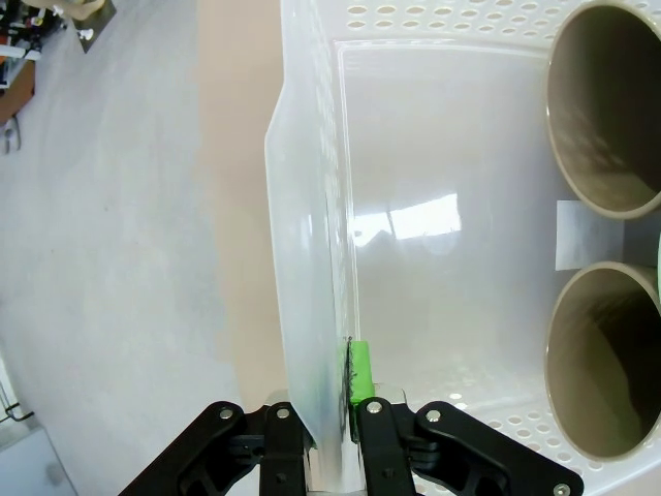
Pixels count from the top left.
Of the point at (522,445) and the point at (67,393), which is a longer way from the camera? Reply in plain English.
Ranking the point at (522,445) and the point at (67,393) by depth, the farther comes out as the point at (67,393).

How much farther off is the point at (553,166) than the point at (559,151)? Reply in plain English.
The distance from the camera to the point at (553,166) exceeds that to the point at (559,151) by 4 cm.

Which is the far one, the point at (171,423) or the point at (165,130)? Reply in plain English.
Seen from the camera, of the point at (171,423) and the point at (165,130) the further one is the point at (171,423).

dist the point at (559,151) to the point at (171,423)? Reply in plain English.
Straight-line distance, the point at (559,151) to the point at (171,423): 186 cm.

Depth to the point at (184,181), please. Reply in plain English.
The estimated depth of the point at (184,181) from the camera is 129 cm.

